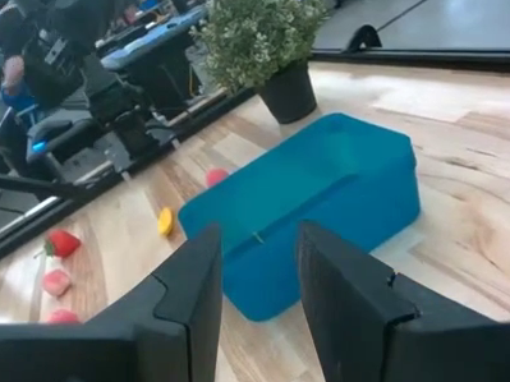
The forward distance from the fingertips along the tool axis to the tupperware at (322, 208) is 17.2 centimetres.
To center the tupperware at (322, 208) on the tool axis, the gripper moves 6.3 centimetres to the right and 7.8 centimetres down.
